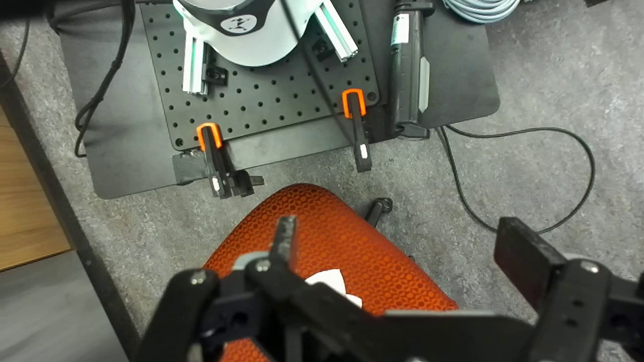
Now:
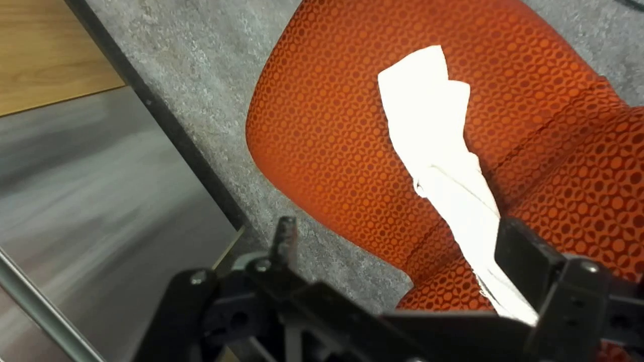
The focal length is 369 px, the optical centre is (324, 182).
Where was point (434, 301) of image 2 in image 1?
out of view
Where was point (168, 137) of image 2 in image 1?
[99, 298]
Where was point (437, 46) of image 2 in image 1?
[336, 270]
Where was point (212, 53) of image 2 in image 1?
[161, 225]
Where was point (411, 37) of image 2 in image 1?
[318, 262]
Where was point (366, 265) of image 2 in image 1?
out of view
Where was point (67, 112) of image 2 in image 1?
[6, 280]
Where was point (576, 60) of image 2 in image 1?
[431, 289]
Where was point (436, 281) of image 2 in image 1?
out of view
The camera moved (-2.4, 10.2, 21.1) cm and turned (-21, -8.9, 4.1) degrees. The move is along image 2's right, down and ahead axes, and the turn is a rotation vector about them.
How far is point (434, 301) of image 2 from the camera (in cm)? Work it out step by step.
In image 1: out of view, so can't triangulate
Estimated depth ≈ 53.2 cm
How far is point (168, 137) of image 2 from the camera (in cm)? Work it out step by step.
In image 1: (99, 298)
Lens distortion: small
With the camera's turn undone = (99, 298) rotated by (21, 8.9, -4.1) degrees = (183, 168)
Disparity in y = 168 - 137 = 31 px
Pixels from centre = 168 - 182 = -14 px
Depth = (focal length × move down - pixels from centre × move ahead) / disparity = (369 × 10.2 - (-14) × 21.1) / 31 = (3763.8 - (-295.4)) / 31 = 4059.2 / 31 = 130.9 cm
